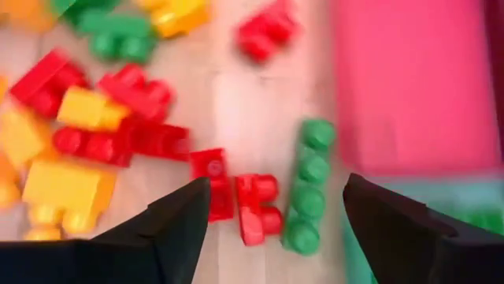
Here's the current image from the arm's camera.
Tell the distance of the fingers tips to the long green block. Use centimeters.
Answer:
13.2 centimetres
